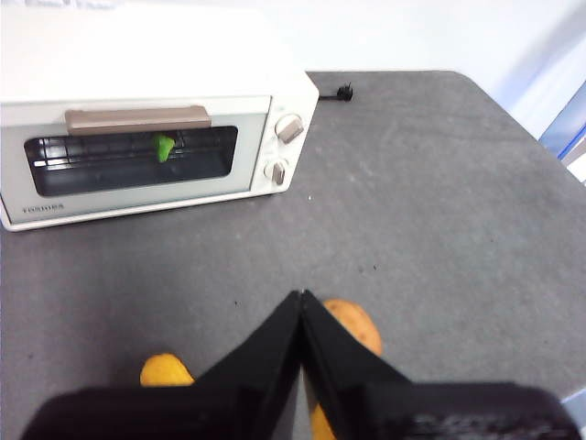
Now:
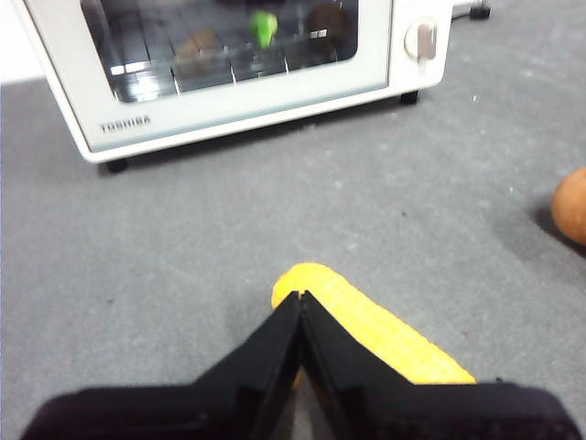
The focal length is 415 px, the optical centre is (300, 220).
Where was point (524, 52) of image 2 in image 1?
[357, 153]
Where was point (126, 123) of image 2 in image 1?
[44, 207]
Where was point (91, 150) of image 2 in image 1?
[11, 223]
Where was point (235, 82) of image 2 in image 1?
[135, 186]
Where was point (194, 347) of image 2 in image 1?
hidden
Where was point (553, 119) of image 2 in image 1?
[349, 230]
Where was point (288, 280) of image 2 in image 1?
[152, 369]
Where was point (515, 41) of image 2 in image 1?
[357, 137]
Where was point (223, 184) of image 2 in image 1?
[116, 256]
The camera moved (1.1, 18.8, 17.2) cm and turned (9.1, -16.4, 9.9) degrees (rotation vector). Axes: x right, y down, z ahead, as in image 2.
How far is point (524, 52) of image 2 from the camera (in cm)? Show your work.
In image 1: (357, 153)
Lens distortion: small
Without the rotation = (357, 153) rotated by (-9.1, 16.4, -9.9) degrees = (476, 197)
Shift in y = 197 - 52 = 145 px
Pixels from centre = 197 - 220 = -23 px
Depth = (focal length · move down - pixels from centre · move ahead) / shift = (415 · 18.8 - (-23) · 17.2) / 145 = (7802 - (-395.6)) / 145 = 8197.6 / 145 = 56.5 cm
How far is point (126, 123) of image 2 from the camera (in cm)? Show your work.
In image 1: (44, 207)
Lens distortion: small
Without the rotation = (44, 207) rotated by (-9.1, 16.4, -9.9) degrees = (191, 301)
Shift in y = 301 - 123 = 178 px
Pixels from centre = 301 - 220 = 81 px
Depth = (focal length · move down - pixels from centre · move ahead) / shift = (415 · 18.8 - 81 · 17.2) / 178 = (7802 - 1393.2) / 178 = 6408.8 / 178 = 36.0 cm
